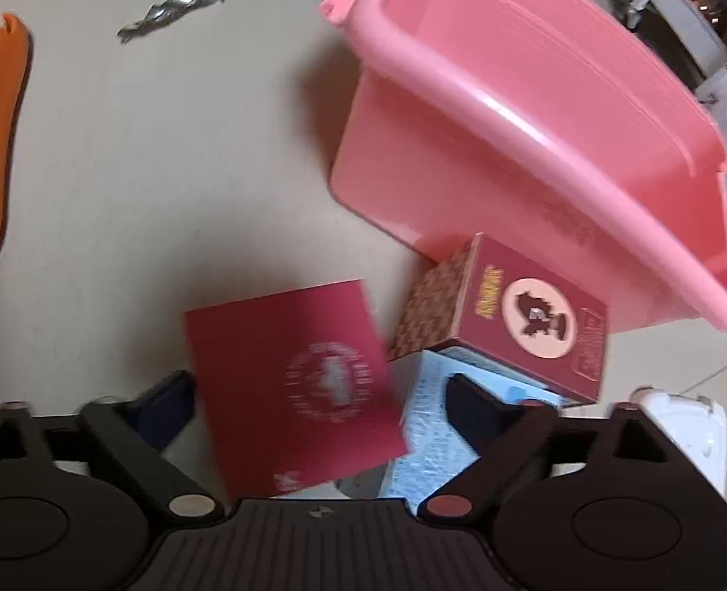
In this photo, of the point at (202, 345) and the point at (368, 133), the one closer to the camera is the point at (202, 345).
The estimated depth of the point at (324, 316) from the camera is 5.9 inches.
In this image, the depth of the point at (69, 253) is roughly 9.1 inches.
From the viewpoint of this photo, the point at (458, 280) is 8.6 inches away.
